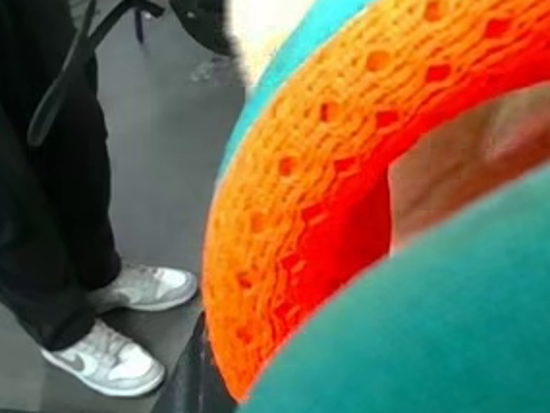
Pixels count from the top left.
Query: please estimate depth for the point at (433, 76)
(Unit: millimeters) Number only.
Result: 58
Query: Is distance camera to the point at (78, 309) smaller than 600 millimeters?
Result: No.
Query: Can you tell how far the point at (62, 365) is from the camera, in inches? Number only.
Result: 41.1
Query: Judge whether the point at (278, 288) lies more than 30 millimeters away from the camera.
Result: Yes.
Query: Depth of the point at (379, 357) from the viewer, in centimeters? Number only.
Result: 4.9
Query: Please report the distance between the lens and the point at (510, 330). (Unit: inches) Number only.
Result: 1.9
